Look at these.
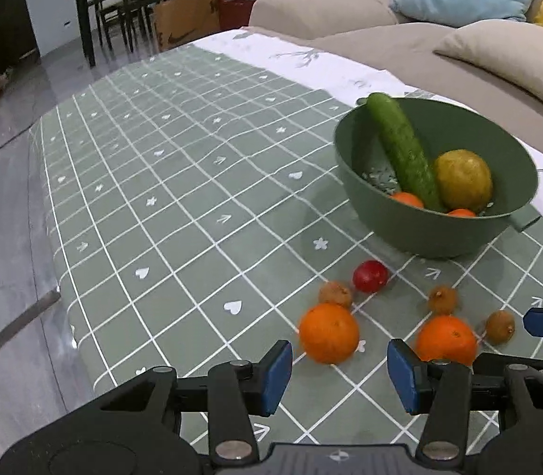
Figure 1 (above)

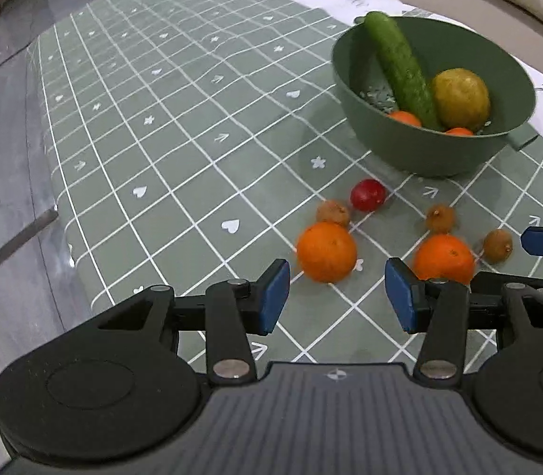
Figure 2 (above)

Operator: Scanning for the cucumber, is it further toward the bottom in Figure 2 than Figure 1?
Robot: no
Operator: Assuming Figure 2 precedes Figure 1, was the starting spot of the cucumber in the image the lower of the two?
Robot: no
